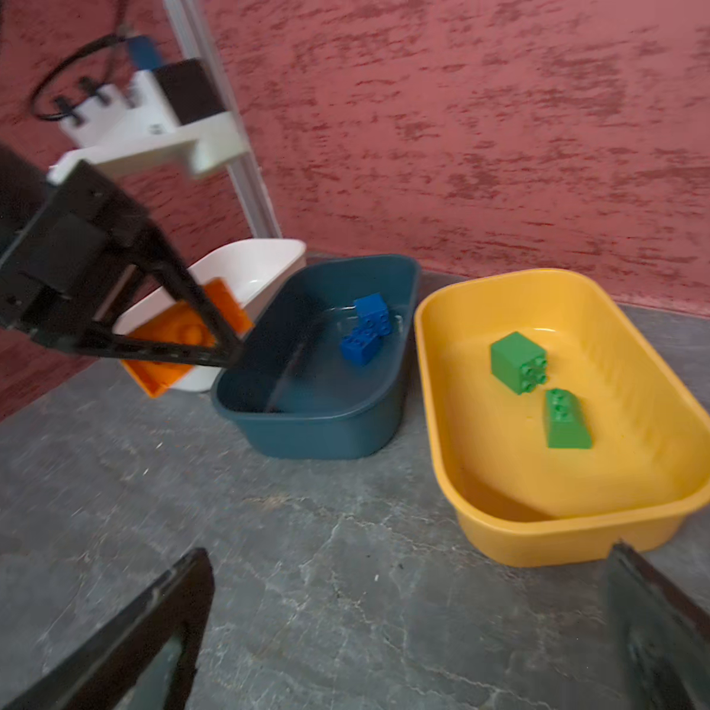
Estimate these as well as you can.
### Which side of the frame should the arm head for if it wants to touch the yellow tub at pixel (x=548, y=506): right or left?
right

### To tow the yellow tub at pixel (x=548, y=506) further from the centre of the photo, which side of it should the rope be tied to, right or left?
right

